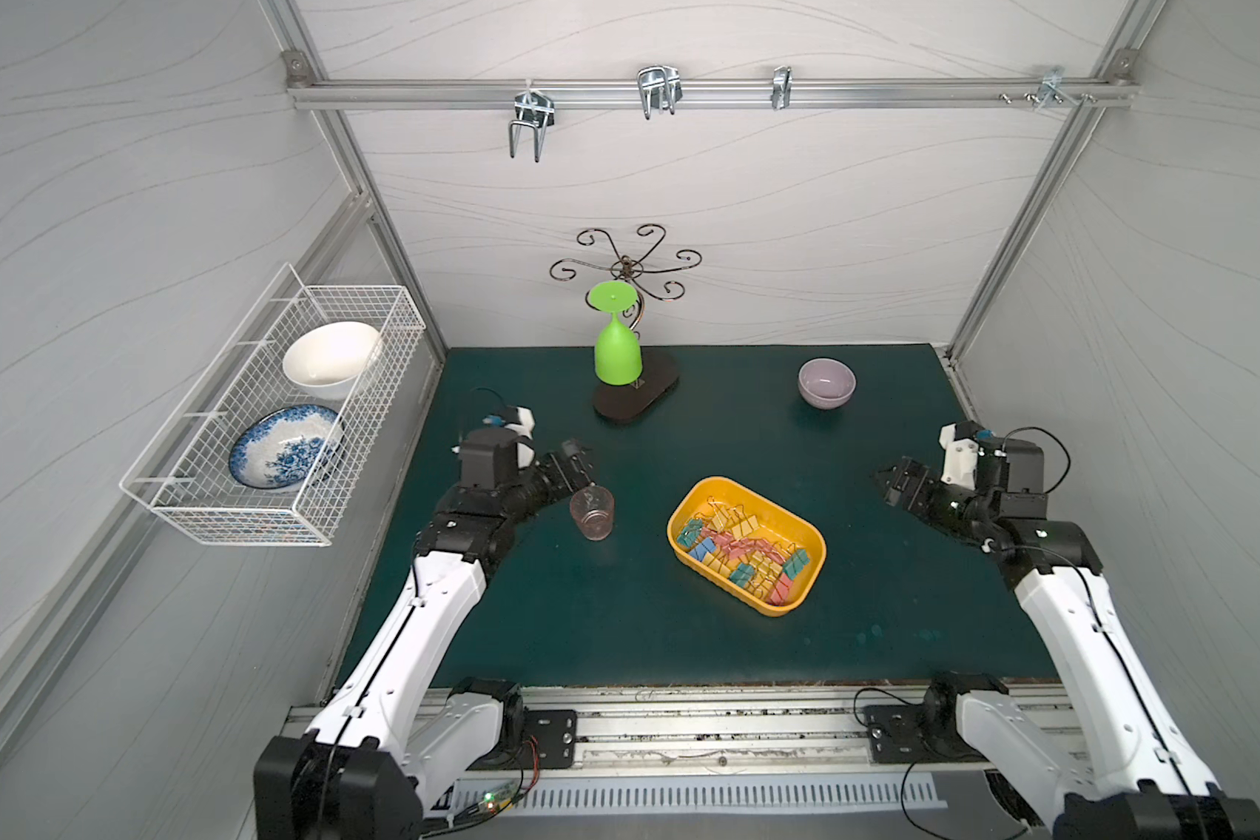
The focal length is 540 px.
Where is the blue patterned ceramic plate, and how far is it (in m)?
(294, 445), 0.666 m
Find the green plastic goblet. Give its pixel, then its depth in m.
(618, 348), 0.914 m
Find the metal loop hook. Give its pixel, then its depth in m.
(661, 86), 0.782 m
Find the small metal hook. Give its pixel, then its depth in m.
(780, 97), 0.800 m
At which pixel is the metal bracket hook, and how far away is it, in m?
(1052, 88), 0.787 m
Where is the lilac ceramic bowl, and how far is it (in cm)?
(824, 382), 114.5 cm
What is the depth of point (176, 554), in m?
0.630
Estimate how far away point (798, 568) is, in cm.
90.0
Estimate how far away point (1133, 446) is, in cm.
79.8
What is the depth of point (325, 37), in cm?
79.3
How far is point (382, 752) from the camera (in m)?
0.398
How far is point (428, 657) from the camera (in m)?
0.469
